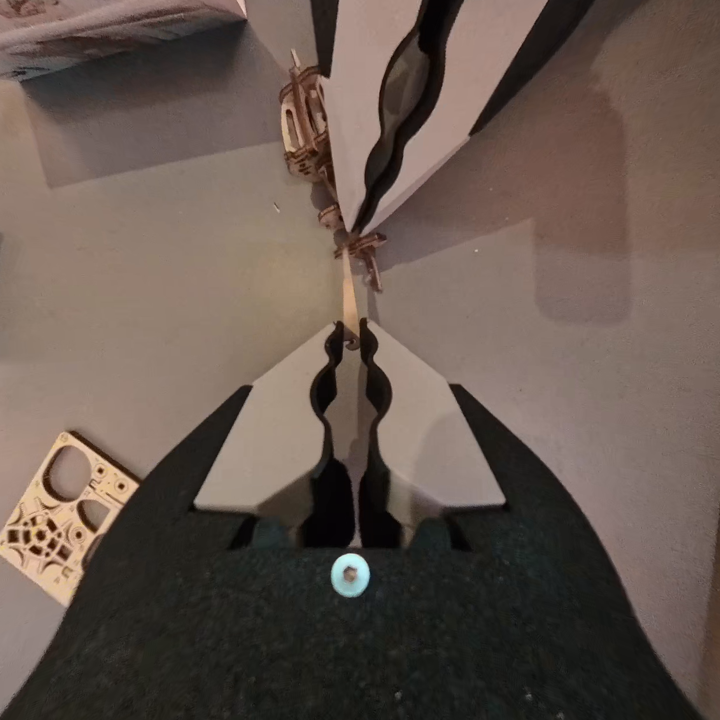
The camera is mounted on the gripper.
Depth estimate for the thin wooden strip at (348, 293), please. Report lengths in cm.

15.4 cm.

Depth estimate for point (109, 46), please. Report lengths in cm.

17.7 cm.

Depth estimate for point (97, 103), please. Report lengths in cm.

20.5 cm.

